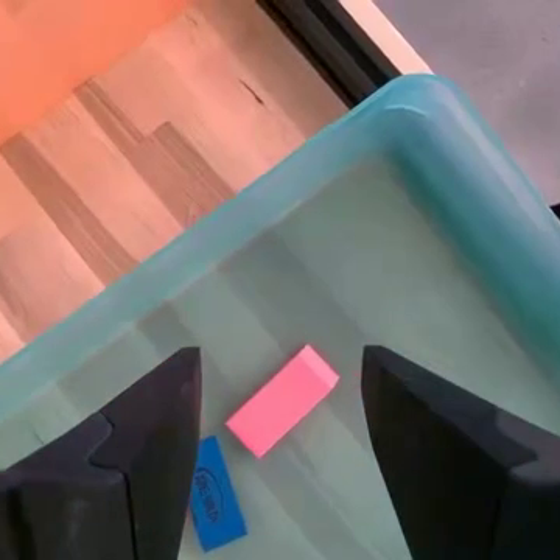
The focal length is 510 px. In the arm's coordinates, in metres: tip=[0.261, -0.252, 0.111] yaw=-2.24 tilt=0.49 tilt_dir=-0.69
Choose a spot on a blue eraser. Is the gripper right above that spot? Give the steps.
Blue eraser: pixel (217, 493)
Where the gripper would land: (261, 356)
Error right in the image ~ -0.019 m
Error up in the image ~ -0.057 m
Image right, in the arm's axes = (cos(yaw), sin(yaw)) = (cos(-2.24), sin(-2.24)) = (-0.620, -0.784)
Image up, in the arm's axes = (-sin(yaw), cos(yaw)) = (0.784, -0.620)
Move = error right * image right + error up * image up = -0.019 * (-0.620, -0.784) + (-0.057) * (0.784, -0.620) = (-0.033, 0.050) m
New position = tip + move = (0.261, -0.252) + (-0.033, 0.050) = (0.228, -0.202) m
Distance to move = sqrt((-0.033)**2 + 0.050**2) = 0.060 m
Lined up (within 0.02 m)? 0.060 >= 0.02, so no
